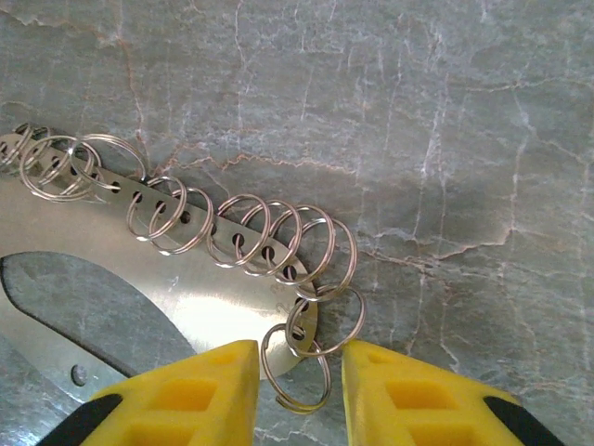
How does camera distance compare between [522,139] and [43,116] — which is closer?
[522,139]

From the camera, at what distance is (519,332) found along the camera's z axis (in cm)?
8.8

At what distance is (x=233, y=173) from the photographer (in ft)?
0.369

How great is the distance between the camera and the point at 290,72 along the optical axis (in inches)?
4.21

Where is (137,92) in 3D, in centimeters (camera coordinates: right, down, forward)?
(-5.6, -4.4, 12.4)

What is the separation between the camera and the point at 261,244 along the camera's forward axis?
0.104 meters

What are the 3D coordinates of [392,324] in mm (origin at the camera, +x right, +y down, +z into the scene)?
(25, 28, 97)

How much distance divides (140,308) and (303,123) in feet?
0.270

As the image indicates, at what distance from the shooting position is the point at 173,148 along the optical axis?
0.392 ft

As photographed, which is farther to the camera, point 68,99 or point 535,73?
point 68,99

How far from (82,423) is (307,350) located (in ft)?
0.193

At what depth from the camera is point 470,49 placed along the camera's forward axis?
9.2 cm

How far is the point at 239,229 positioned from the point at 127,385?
5.2 cm

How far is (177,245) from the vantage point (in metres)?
0.116

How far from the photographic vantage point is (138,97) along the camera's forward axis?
12.4 cm

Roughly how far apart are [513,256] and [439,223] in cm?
1.9

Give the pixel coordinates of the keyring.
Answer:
[268, 355]

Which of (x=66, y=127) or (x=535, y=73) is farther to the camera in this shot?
(x=66, y=127)
